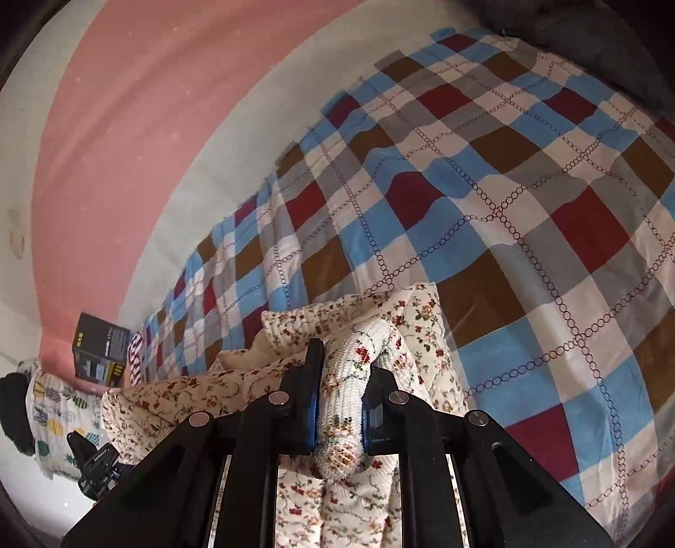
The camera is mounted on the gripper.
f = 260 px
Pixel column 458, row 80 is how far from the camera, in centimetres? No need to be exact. The depth is 30 centimetres.
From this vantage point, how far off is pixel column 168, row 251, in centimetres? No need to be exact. Depth: 63 centimetres.
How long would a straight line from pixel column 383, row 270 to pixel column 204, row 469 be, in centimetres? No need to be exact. Looks like 27 centimetres.
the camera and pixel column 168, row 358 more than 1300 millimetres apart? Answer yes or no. No
